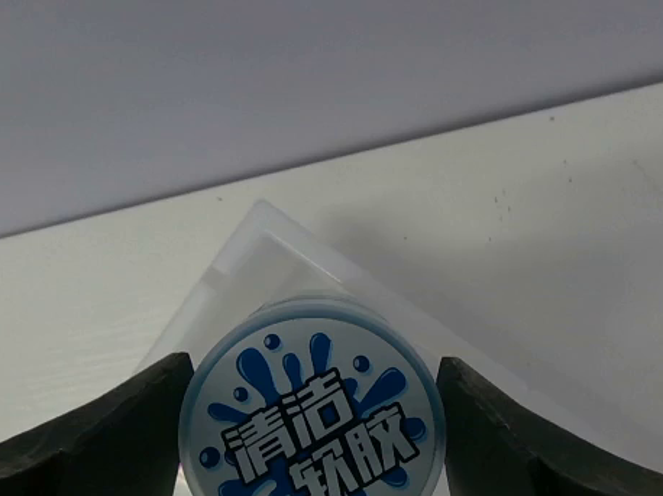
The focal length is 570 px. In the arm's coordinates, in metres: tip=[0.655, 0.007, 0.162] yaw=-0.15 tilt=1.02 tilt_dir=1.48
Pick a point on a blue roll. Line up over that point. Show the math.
Blue roll: at (316, 443)
Spot straight below the gripper: (313, 369)
Error right in the picture ≈ 0.005 m
Error up in the picture ≈ -0.017 m
Picture right, in the arm's axes = (cos(yaw), sin(yaw)) = (cos(-0.15), sin(-0.15)) = (0.989, -0.149)
Picture up, in the arm's axes = (-sin(yaw), cos(yaw)) = (0.149, 0.989)
Move = error right × picture right + error up × picture up = 0.005 × (0.989, -0.149) + (-0.017) × (0.149, 0.989) = (0.002, -0.018) m
Target = tip + move = (0.655, 0.007) + (0.002, -0.018) = (0.657, -0.011) m
Distance to move = √(0.002² + (-0.018)²) = 0.018 m
Lined up already (within 0.02 m)? 0.018 < 0.02, so yes
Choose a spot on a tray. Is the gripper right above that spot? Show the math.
Tray: at (239, 250)
Spot straight below the gripper: (313, 369)
Error right in the picture ≈ -0.036 m
Error up in the picture ≈ 0.045 m
Picture right, in the arm's axes = (cos(yaw), sin(yaw)) = (cos(-0.15), sin(-0.15)) = (0.989, -0.149)
Picture up, in the arm's axes = (-sin(yaw), cos(yaw)) = (0.149, 0.989)
Move = error right × picture right + error up × picture up = -0.036 × (0.989, -0.149) + 0.045 × (0.149, 0.989) = (-0.029, 0.050) m
Target = tip + move = (0.655, 0.007) + (-0.029, 0.050) = (0.626, 0.057) m
Distance to move = √((-0.029)² + 0.050²) = 0.058 m
Lined up (within 0.02 m)? 0.058 ≥ 0.02, so no
